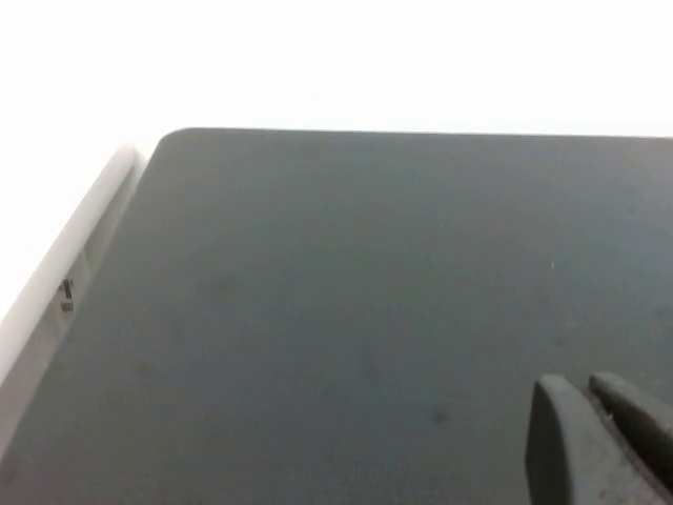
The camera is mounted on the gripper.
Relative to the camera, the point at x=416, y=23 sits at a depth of 52.7 cm.
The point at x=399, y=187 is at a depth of 47.4 cm.
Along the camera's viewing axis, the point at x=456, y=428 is 28.8 cm out.
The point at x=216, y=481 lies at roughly 26.4 cm from the camera.
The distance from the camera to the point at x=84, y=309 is 35.4 cm.
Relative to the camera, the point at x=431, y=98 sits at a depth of 56.0 cm.
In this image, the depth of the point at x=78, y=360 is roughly 32.2 cm.
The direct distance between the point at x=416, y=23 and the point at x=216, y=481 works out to 40.7 cm.
